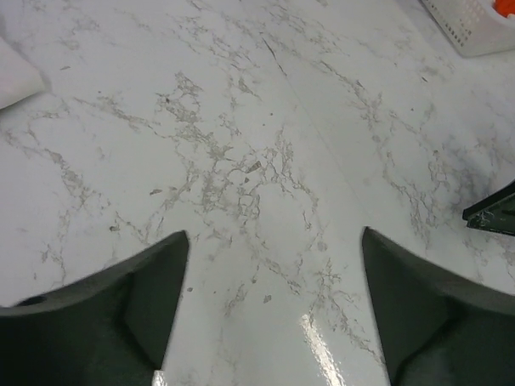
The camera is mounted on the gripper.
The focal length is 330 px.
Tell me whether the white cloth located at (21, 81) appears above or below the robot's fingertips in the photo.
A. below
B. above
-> B
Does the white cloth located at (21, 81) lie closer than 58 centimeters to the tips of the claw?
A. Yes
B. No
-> A
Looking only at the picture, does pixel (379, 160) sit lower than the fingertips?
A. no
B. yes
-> A
